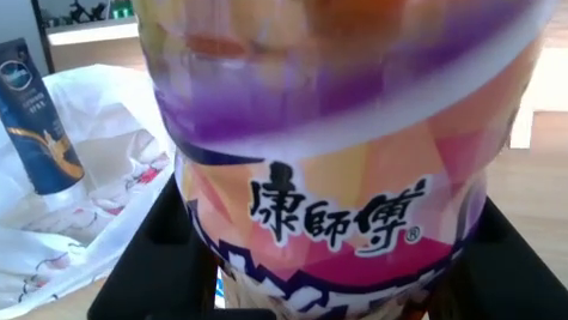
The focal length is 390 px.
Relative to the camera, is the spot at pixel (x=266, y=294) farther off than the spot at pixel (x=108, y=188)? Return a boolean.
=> false
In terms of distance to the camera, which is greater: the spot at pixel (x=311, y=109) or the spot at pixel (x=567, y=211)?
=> spot at pixel (x=567, y=211)
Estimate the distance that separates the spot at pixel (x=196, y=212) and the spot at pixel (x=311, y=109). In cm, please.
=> 3.6
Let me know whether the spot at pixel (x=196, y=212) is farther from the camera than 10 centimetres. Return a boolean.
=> false
